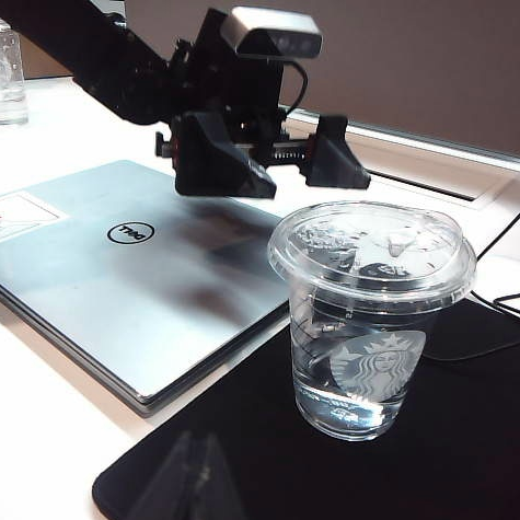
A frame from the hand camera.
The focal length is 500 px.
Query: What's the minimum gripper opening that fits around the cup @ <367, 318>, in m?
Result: I'd estimate 0.081 m.
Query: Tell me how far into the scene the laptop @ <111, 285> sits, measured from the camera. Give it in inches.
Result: Around 14.4 in.
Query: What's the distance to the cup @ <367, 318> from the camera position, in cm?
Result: Approximately 21.6 cm.
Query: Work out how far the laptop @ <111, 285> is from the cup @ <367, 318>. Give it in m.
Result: That's roughly 0.213 m.
